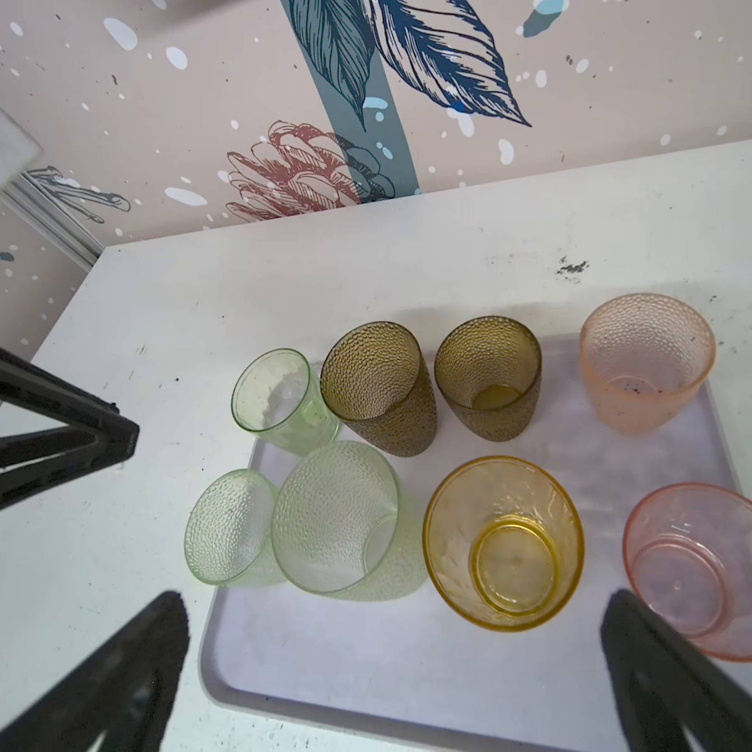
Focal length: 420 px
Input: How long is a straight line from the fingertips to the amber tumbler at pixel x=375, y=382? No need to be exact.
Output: 27 centimeters.
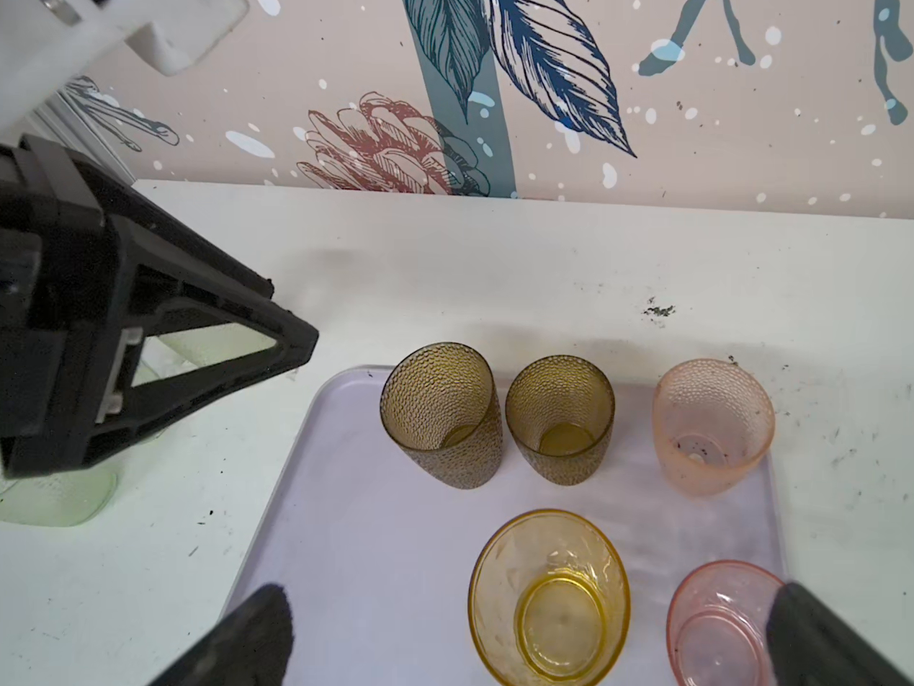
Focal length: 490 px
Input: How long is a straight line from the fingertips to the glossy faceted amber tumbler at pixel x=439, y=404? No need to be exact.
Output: 29 centimeters.
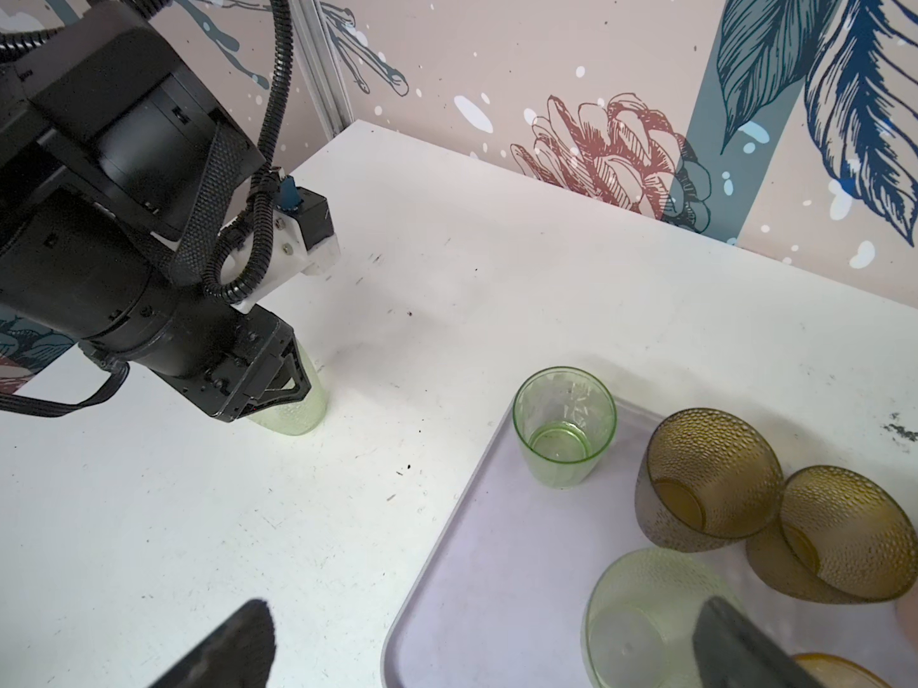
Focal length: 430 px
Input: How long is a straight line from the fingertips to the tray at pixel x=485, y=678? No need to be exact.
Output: 25 centimeters.
